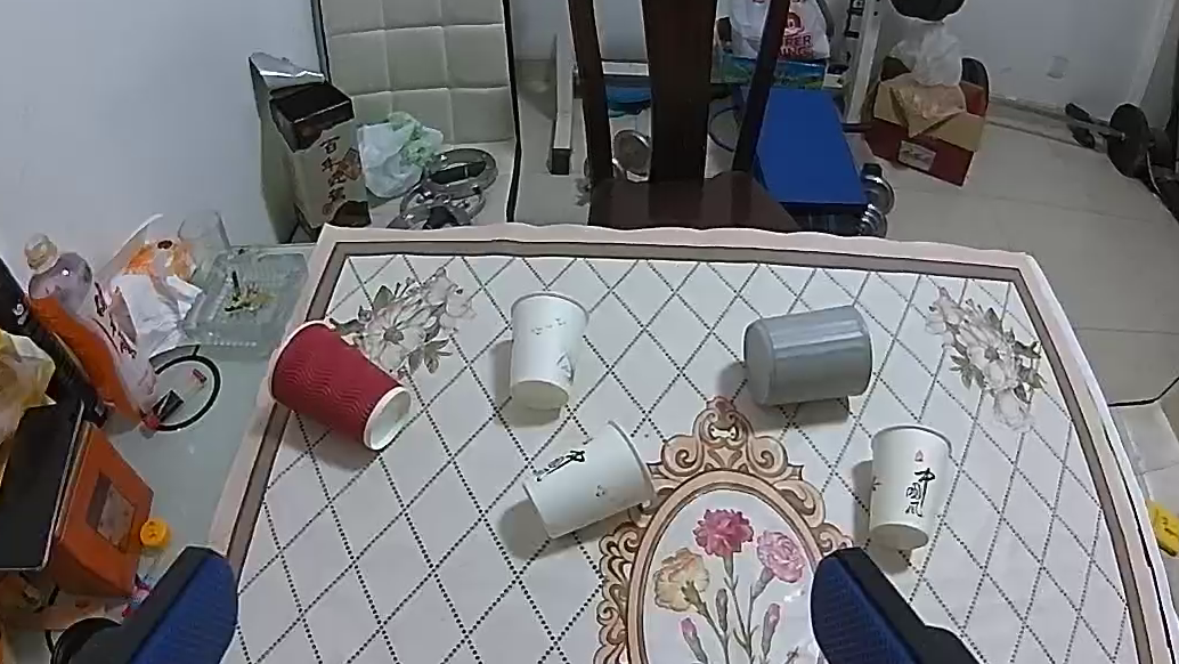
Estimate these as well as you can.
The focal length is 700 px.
If I'm facing the camera, should I look to my right or left of the grey cup at (807, 355) to find the plain white paper cup at (545, 335)?
A: left
B: right
B
The grey cup at (807, 355) would linger in the frame longest under a pan in which direction, left or right?
A: left
B: right
B
From the camera's view, which side of the red ribbed paper cup at (339, 385) should you push, right or left, to slide it toward the plain white paper cup at (545, 335)?
A: right
B: left
B
Moving the red ribbed paper cup at (339, 385) away from the photo's centre by pulling: which side is the puller on, left or right?
A: right
B: left
B
